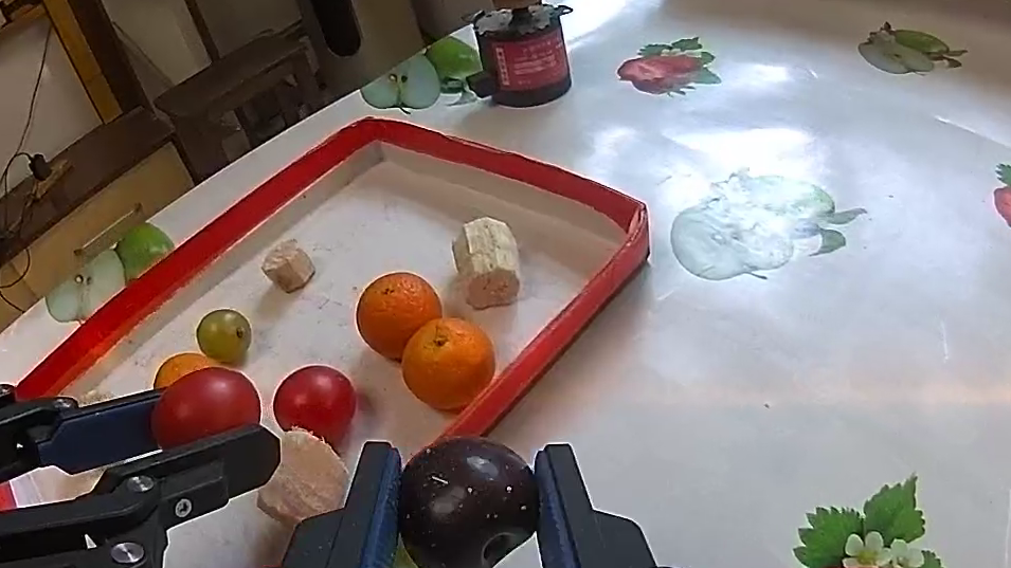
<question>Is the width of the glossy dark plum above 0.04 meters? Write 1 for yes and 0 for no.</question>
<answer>0</answer>
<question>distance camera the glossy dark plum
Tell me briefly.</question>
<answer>Somewhere near 0.111 meters.</answer>
